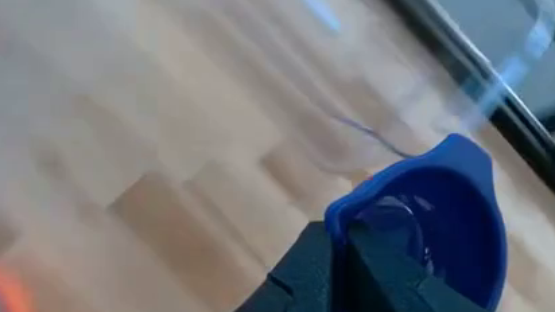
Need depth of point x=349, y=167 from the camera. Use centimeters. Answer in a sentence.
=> From the viewpoint of this photo, point x=349, y=167 is 33.1 centimetres away.
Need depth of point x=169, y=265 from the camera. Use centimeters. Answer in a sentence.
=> From the viewpoint of this photo, point x=169, y=265 is 28.0 centimetres away.
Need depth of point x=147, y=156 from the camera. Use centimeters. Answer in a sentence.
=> From the viewpoint of this photo, point x=147, y=156 is 29.2 centimetres away.
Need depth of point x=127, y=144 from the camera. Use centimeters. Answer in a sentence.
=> From the viewpoint of this photo, point x=127, y=144 is 29.0 centimetres away.
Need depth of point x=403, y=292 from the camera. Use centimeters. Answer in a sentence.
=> From the viewpoint of this photo, point x=403, y=292 is 6.7 centimetres away.
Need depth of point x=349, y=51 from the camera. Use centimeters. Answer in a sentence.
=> From the viewpoint of this photo, point x=349, y=51 is 35.4 centimetres away.
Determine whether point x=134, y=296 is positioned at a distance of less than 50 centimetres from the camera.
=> yes
